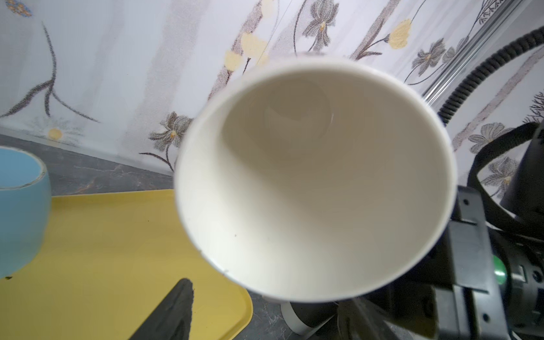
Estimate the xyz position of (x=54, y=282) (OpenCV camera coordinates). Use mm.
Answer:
(-239, 115, 235)

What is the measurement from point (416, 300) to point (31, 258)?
357 millimetres

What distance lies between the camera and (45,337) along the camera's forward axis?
0.667 ft

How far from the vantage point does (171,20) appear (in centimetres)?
37.4

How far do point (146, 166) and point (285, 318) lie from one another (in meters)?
0.410

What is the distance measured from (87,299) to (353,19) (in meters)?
0.684

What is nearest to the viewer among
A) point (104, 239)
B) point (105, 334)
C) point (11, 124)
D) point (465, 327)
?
point (465, 327)

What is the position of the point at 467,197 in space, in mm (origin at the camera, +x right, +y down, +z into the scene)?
(96, 13, 110)

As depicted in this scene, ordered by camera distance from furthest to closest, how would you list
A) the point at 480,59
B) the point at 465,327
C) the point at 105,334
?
the point at 480,59 → the point at 105,334 → the point at 465,327

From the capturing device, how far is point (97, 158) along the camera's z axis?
1.302 feet

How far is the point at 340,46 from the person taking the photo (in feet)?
1.805

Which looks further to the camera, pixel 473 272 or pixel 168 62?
pixel 168 62

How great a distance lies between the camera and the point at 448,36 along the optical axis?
67.4 cm

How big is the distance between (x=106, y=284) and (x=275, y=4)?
0.519 m

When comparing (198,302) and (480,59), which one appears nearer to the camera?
(198,302)

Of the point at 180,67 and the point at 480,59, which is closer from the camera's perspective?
the point at 180,67

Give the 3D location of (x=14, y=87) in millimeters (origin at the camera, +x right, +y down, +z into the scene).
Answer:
(-410, -122, 332)

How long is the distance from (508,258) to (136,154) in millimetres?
560

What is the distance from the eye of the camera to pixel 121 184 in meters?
0.388

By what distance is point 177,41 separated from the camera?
39.5cm

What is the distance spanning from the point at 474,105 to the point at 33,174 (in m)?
1.006

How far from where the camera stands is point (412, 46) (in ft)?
2.114

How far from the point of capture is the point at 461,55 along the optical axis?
0.729m
